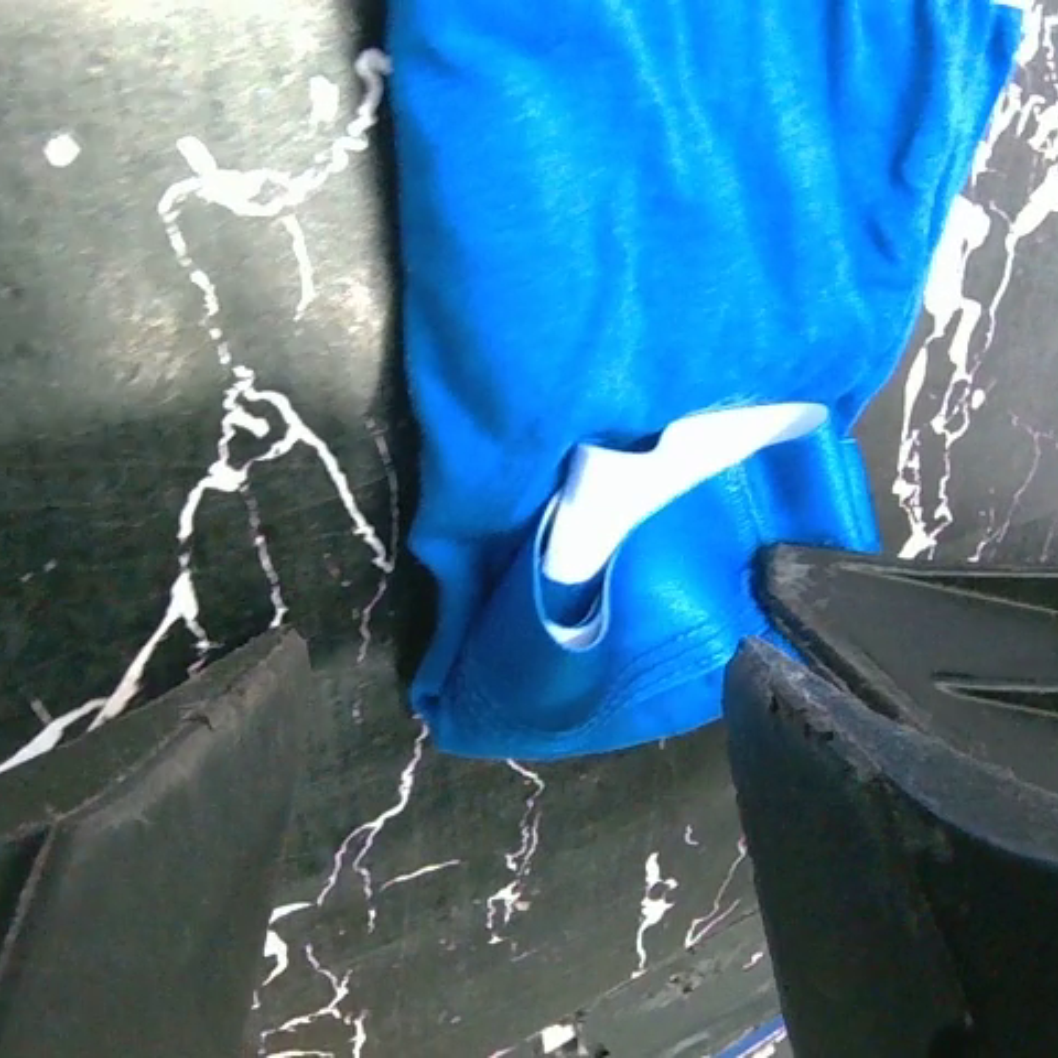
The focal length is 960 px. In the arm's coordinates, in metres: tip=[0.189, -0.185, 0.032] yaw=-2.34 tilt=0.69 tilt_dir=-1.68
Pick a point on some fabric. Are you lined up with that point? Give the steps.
Fabric: at (684, 164)
Spot straight below the gripper: (497, 639)
Error right in the picture ≈ 0.033 m
Error up in the picture ≈ 0.069 m
Picture right, in the arm's axes = (cos(yaw), sin(yaw)) = (cos(-2.34), sin(-2.34)) = (-0.696, -0.718)
Picture up, in the arm's axes = (-sin(yaw), cos(yaw)) = (0.718, -0.696)
Move = error right * picture right + error up * picture up = 0.033 * (-0.696, -0.718) + 0.069 * (0.718, -0.696) = (0.027, -0.072) m
New position = tip + move = (0.189, -0.185) + (0.027, -0.072) = (0.216, -0.257) m
Distance to move = sqrt(0.027^2 + (-0.072)^2) = 0.077 m
Lined up (within 0.02 m)? 0.077 >= 0.02, so no
